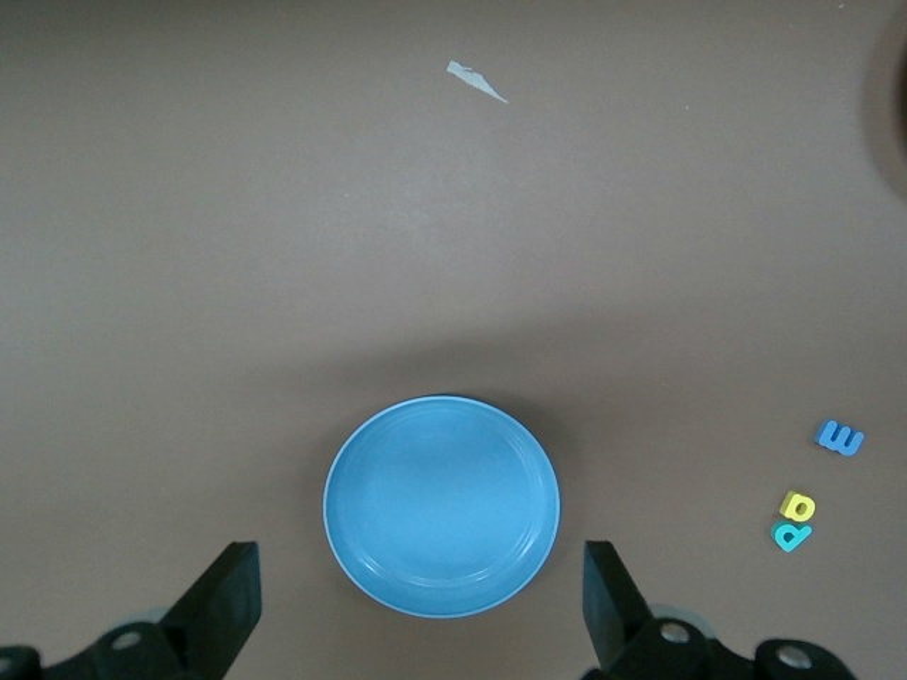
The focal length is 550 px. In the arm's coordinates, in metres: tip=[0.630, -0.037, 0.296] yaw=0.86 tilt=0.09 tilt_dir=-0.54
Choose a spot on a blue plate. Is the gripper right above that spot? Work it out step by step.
Blue plate: pixel (441, 506)
Going straight down, the gripper lands at: (440, 357)
Error right in the picture ≈ -0.003 m
Error up in the picture ≈ -0.130 m
Picture right, in the arm's axes = (cos(yaw), sin(yaw)) = (cos(0.86), sin(0.86)) = (0.652, 0.758)
Picture up, in the arm's axes = (-sin(yaw), cos(yaw)) = (-0.758, 0.652)
Move = error right × picture right + error up × picture up = -0.003 × (0.652, 0.758) + (-0.130) × (-0.758, 0.652) = (0.097, -0.087) m
New position = tip + move = (0.630, -0.037) + (0.097, -0.087) = (0.727, -0.124) m
Length of the move = √(0.097² + (-0.087)²) = 0.130 m
Lined up (within 0.02 m)? 0.130 ≥ 0.02, so no
